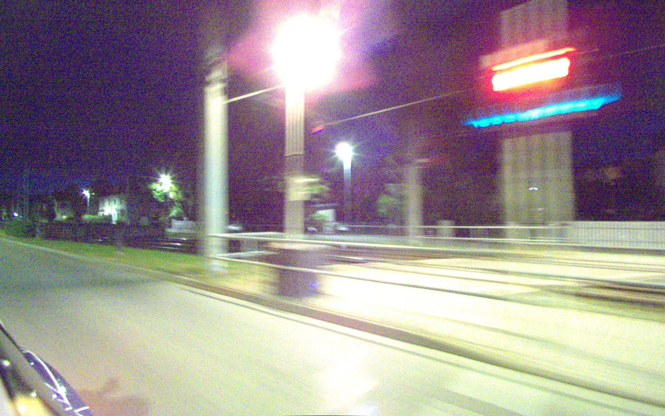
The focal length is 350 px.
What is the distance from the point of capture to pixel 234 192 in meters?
34.7

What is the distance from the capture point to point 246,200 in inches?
1305

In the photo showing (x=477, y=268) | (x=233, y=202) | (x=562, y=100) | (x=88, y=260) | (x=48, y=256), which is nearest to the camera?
(x=562, y=100)

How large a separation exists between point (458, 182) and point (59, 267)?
63.0ft

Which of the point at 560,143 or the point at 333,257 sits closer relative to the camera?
the point at 333,257

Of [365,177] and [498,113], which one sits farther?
[365,177]

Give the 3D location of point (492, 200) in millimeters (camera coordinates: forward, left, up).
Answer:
(19675, -9410, 344)

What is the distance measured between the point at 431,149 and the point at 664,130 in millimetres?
21916

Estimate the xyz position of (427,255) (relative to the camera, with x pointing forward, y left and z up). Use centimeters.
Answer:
(1160, -337, -158)

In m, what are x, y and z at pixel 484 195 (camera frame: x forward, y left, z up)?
(19.78, -9.00, 0.67)

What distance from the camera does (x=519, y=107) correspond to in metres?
3.66

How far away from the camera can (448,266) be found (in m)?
8.55

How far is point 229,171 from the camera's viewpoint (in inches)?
1502

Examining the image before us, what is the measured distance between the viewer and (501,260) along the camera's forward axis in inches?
385

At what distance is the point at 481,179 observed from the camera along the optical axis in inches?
763

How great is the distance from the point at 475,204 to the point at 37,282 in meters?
18.8

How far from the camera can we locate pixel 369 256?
41.3ft

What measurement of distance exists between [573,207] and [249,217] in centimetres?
3305

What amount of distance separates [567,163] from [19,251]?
125ft

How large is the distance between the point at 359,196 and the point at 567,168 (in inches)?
870

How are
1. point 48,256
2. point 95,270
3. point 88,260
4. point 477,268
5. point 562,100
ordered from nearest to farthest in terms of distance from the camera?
point 562,100 → point 477,268 → point 95,270 → point 88,260 → point 48,256

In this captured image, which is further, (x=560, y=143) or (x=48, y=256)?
(x=560, y=143)

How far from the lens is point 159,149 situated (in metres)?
44.2
